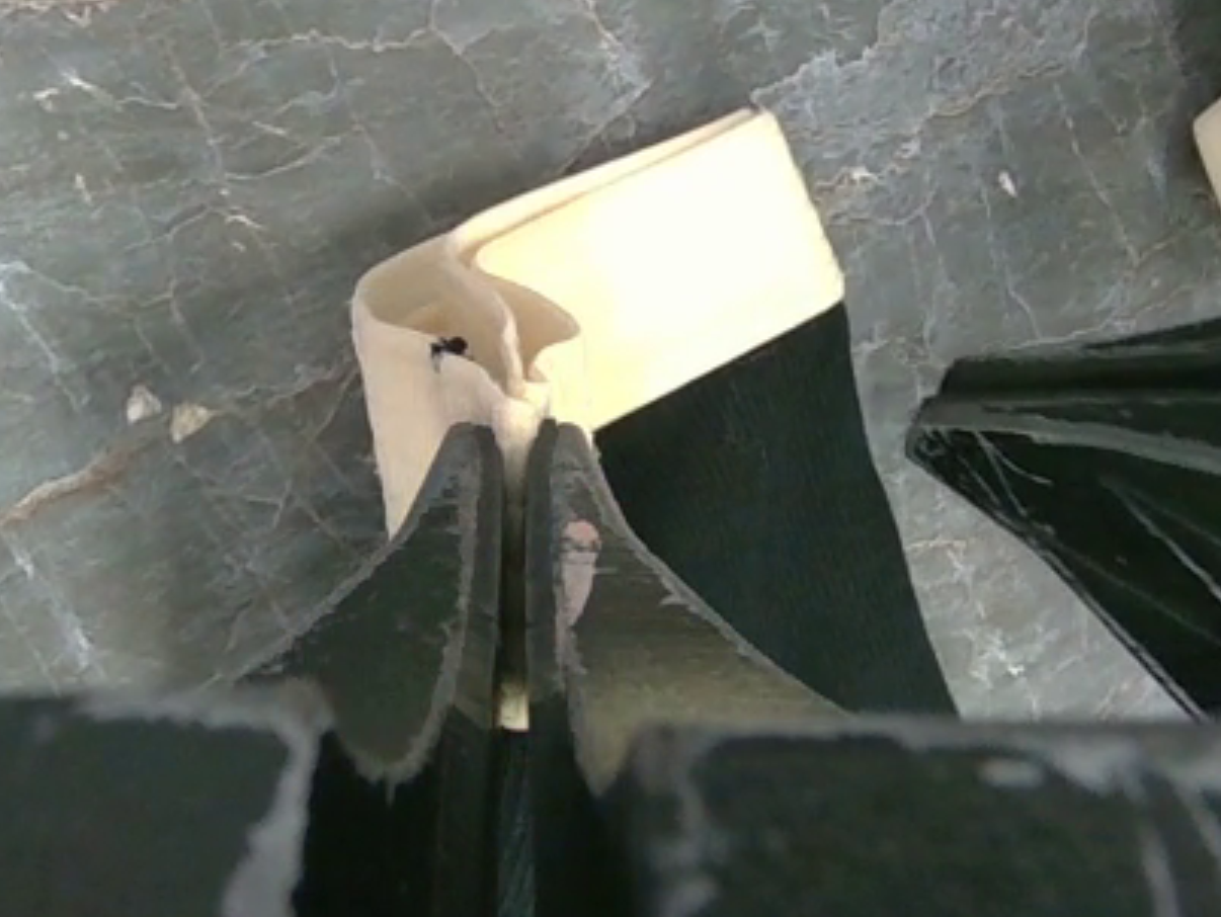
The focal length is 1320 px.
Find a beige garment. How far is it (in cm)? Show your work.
Pixel: (618, 280)
Edge pixels: (519, 198), (627, 412)
Size in pixels = √((627 - 519)² + (412 - 198)²) = 240 px
Physical size ≈ 3.7 cm
Distance from the camera = focal length × physical size / size in pixels = 1320 × 3.7 / 240 = 20.4 cm
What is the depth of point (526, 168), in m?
0.218
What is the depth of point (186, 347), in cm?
19.7
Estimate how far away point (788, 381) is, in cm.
23.2
